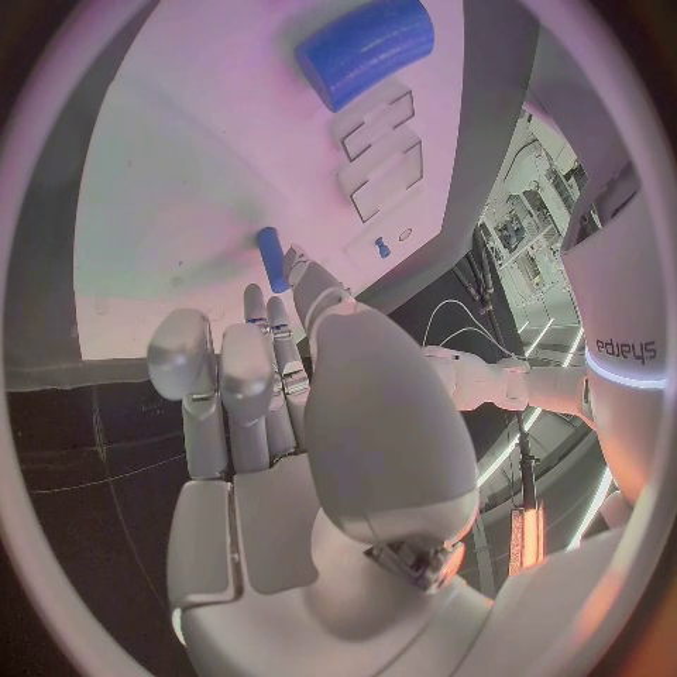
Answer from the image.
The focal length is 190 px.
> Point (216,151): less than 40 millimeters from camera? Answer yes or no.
no
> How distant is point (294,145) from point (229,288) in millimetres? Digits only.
129
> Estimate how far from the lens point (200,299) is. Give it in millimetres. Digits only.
167
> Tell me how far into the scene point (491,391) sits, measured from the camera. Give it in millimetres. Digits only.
349
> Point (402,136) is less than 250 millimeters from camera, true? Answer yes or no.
yes
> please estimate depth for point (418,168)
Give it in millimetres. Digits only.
128
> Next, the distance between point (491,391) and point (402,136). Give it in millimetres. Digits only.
463
